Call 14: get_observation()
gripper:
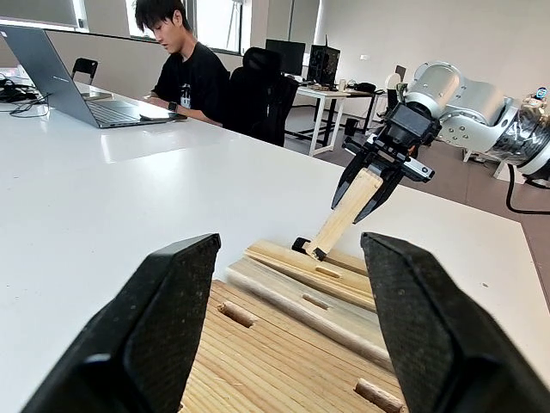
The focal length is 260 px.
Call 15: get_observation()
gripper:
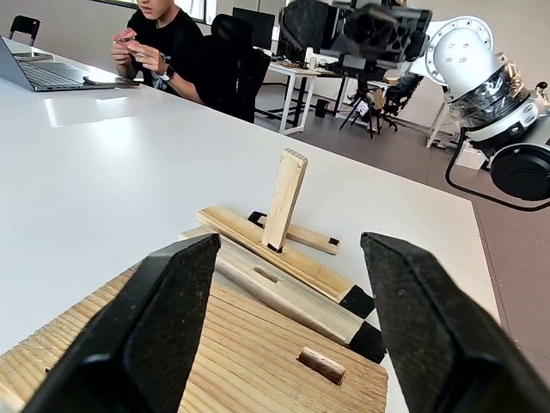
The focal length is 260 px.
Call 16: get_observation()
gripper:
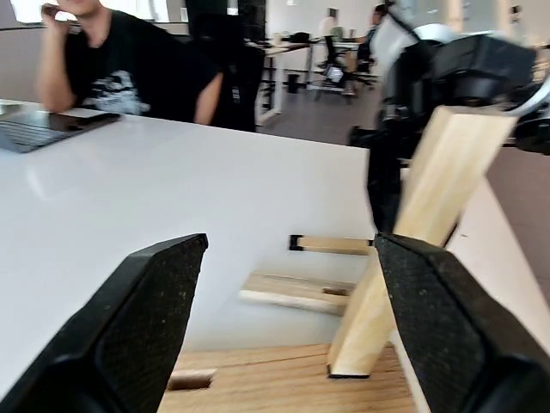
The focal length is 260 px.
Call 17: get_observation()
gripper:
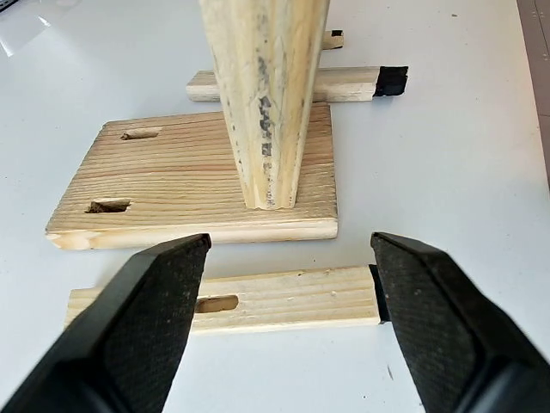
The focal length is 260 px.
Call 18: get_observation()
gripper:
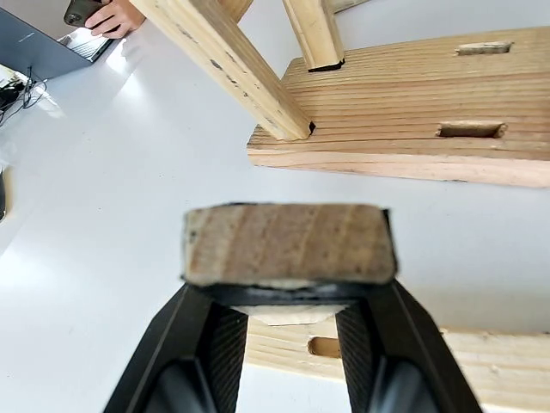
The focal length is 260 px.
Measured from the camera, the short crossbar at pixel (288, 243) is 5 centimeters away.
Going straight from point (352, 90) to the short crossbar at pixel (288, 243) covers 23 centimeters.
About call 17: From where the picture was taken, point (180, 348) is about 8 centimeters away.
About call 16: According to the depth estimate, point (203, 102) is 87 centimeters from the camera.
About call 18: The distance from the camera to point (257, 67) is 18 centimeters.
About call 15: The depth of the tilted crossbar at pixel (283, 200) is 27 centimeters.
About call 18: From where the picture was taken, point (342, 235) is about 5 centimeters away.
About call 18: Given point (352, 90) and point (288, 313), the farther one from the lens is point (352, 90).
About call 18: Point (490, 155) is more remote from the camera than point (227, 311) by 9 centimeters.
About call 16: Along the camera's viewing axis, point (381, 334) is 20 centimeters out.
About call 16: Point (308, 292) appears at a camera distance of 29 centimeters.
